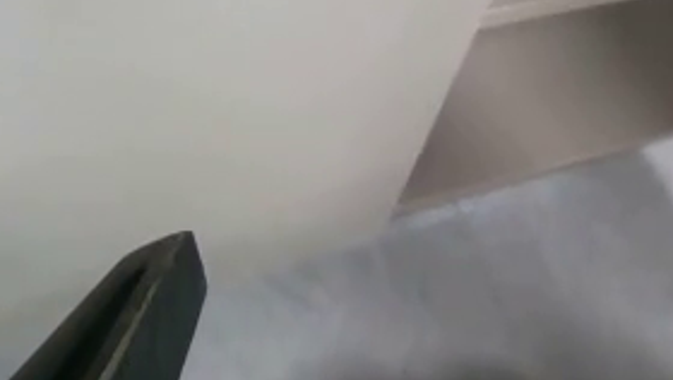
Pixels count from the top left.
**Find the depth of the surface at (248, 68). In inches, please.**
Roughly 14.4 inches

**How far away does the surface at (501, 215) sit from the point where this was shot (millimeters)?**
Roughly 817 millimeters

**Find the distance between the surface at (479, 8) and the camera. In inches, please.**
Roughly 15.4 inches

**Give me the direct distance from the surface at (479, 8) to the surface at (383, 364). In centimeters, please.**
Roughly 44.1 centimeters

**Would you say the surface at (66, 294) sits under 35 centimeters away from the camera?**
No

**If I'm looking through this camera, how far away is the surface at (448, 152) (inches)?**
Roughly 26.4 inches

